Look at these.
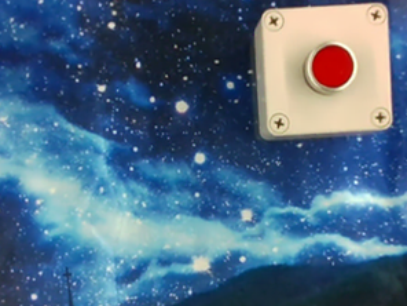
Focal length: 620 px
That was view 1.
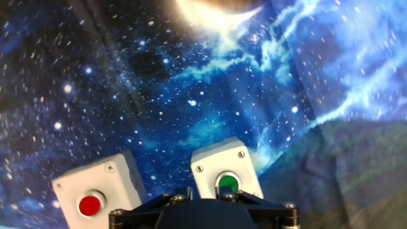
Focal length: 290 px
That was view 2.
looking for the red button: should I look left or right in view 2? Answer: left
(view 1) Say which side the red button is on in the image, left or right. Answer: right
